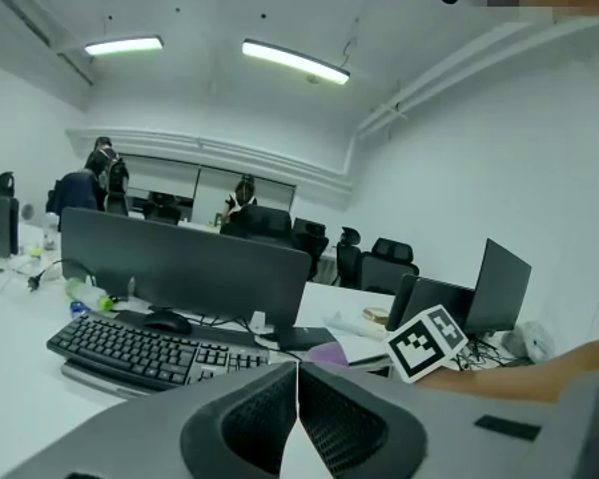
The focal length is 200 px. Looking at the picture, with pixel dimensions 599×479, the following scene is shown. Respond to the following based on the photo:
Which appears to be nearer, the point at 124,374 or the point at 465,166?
the point at 124,374

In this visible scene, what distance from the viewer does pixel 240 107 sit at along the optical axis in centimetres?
291.4

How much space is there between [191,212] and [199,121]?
1.531m

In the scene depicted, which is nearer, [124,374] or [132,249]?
[124,374]

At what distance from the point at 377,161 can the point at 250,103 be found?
2222mm

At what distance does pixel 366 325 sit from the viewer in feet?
2.276

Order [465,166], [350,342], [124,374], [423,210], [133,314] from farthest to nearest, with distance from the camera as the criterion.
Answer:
[423,210] > [465,166] > [350,342] > [133,314] > [124,374]

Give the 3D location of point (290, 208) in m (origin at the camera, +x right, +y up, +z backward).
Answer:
(-0.157, 0.574, -3.657)

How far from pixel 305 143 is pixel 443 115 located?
201.2 cm

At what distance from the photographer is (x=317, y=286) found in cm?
117.2

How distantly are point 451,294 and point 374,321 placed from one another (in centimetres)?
33.9

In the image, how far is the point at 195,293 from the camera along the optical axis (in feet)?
1.678

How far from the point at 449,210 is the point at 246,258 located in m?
1.914

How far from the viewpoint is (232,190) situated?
3.500 meters

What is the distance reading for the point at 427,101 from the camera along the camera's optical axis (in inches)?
82.70

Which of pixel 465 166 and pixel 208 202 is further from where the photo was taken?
pixel 208 202

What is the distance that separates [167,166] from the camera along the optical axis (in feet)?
10.571

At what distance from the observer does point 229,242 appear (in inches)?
20.28

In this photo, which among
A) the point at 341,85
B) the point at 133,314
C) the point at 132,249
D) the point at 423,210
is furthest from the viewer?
the point at 341,85

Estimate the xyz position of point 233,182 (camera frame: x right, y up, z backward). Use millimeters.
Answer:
(-1174, 1034, -3490)

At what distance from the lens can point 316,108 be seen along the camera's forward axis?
3.100 meters

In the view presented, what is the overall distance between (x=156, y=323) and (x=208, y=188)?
11.509ft

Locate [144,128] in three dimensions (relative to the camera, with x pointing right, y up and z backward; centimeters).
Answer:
(-235.9, 178.9, -248.0)
